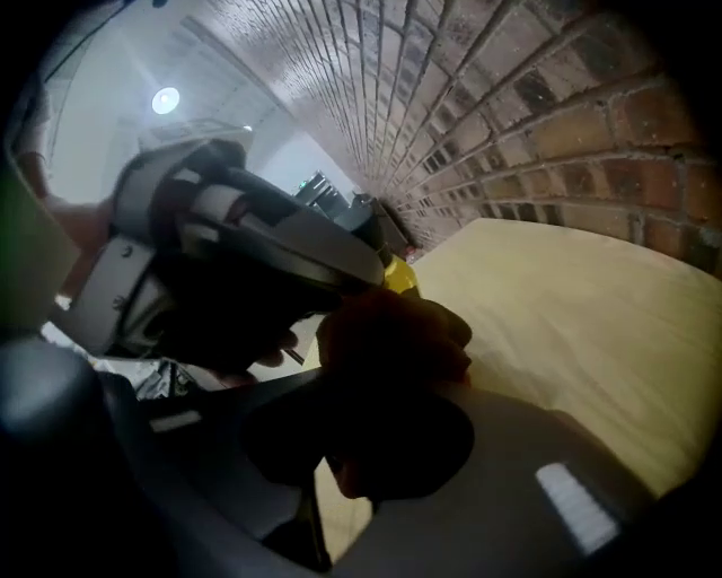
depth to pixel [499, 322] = 0.164 metres.
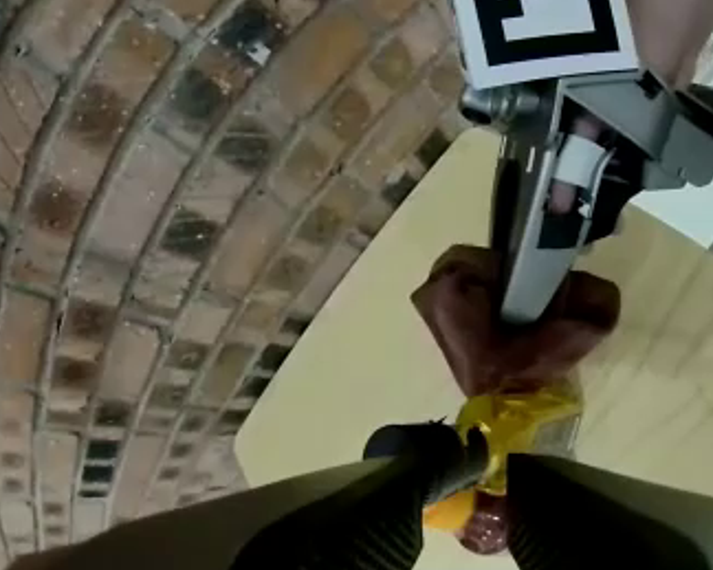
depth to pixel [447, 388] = 0.319 metres.
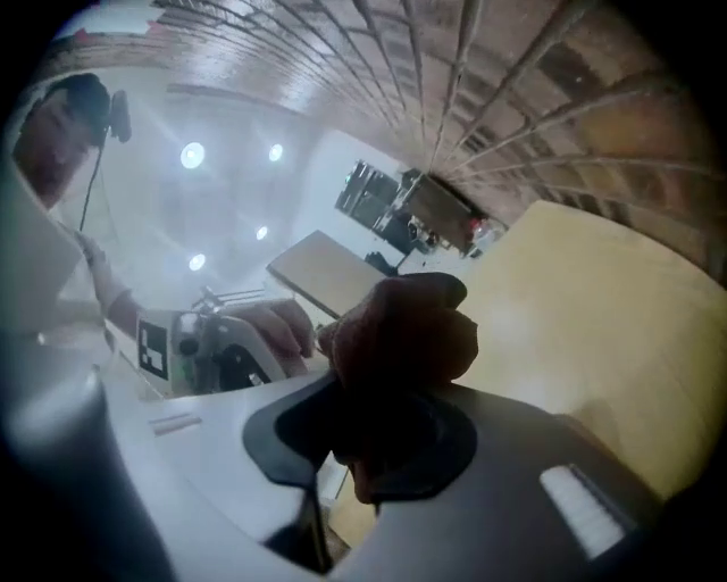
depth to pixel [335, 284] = 1.856 metres.
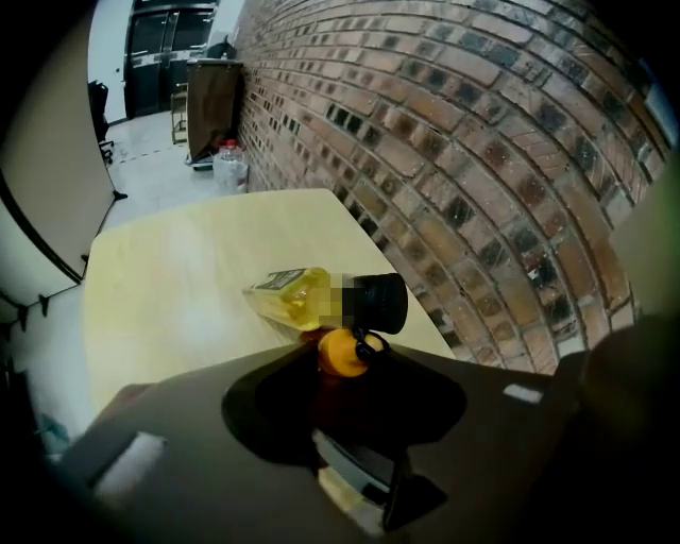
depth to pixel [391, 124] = 0.274 metres.
